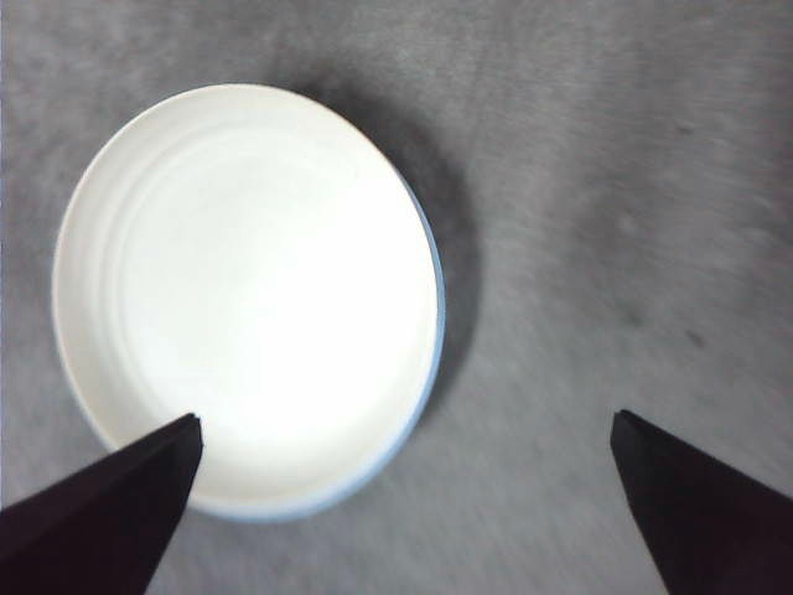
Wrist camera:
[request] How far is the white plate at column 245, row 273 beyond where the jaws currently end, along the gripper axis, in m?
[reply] 0.164 m.
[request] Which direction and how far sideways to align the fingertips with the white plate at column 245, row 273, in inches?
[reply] Left: 3.2 in.
